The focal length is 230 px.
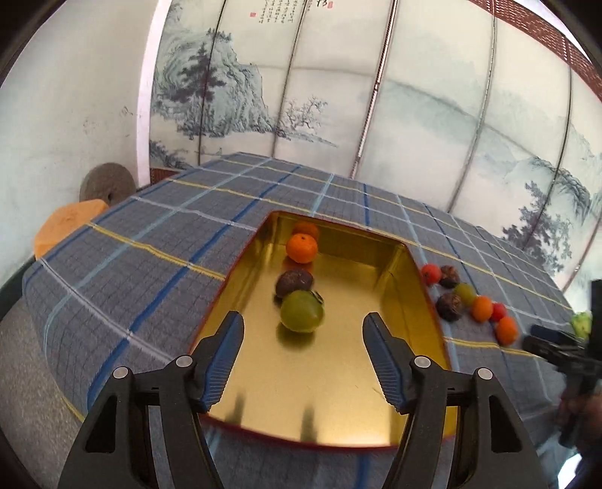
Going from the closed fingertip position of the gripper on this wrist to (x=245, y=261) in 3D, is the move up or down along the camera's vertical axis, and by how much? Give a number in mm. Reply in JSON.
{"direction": "up", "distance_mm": 28}

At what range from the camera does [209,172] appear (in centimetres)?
50.2

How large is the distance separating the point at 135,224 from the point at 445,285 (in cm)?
47.4

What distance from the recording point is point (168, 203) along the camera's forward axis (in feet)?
1.130

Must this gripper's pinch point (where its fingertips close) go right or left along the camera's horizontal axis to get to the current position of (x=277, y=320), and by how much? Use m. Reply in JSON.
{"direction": "left", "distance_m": 0.022}

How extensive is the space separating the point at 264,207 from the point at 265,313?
0.230 metres

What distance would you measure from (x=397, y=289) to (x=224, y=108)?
133.2cm

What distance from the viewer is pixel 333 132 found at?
0.948 m

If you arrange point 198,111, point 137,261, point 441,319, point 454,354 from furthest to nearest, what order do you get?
point 198,111
point 441,319
point 137,261
point 454,354

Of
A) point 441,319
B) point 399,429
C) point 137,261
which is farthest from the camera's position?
point 441,319

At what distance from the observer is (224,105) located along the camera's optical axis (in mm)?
1073

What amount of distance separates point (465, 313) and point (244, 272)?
294mm

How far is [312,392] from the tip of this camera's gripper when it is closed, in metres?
0.074

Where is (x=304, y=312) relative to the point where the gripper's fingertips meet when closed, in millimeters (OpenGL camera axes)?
(2, -12, -52)

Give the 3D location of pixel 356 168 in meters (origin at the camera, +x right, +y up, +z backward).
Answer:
(0.242, 0.379, -0.955)

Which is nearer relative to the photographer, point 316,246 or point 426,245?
point 316,246

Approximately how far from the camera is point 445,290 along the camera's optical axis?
11.54 inches

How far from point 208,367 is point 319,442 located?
4.41 inches

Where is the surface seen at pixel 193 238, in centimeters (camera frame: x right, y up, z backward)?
(-14.3, 2.1, -28.0)

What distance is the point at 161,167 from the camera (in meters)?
1.368

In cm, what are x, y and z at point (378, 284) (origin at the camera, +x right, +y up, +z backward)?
(9.5, -3.8, -27.4)

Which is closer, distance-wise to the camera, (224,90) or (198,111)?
(224,90)

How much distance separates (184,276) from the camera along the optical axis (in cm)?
22.2

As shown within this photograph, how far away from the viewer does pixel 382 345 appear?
0.086m

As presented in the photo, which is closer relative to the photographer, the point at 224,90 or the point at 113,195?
the point at 224,90

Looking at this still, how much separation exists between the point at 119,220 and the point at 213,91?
3.902 feet

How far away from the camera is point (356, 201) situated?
0.512 m
